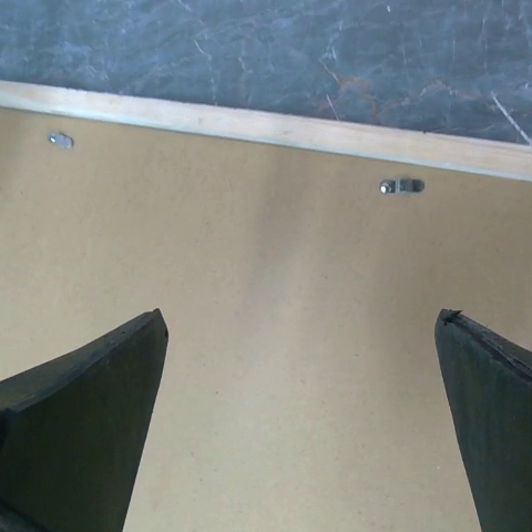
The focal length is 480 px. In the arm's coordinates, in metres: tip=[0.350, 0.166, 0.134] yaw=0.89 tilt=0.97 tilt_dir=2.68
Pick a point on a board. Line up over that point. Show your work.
Board: at (207, 213)
Going straight down, the gripper lands at: (366, 308)
Gap right in the image ≈ -0.098 m
Gap up in the image ≈ 0.058 m
Image right, in the arm's axes = (cos(yaw), sin(yaw)) = (cos(0.89), sin(0.89)) = (0.629, 0.777)
Image up, in the arm's axes = (-sin(yaw), cos(yaw)) = (-0.777, 0.629)
Move = gap right × image right + gap up × image up = -0.098 × (0.629, 0.777) + 0.058 × (-0.777, 0.629) = (-0.107, -0.040) m
New position = tip + move = (0.350, 0.166) + (-0.107, -0.040) = (0.243, 0.126) m
Length of the move = √((-0.107)² + (-0.040)²) = 0.114 m
Lined up before moving (within 0.02 m)? 0.114 ≥ 0.02, so no
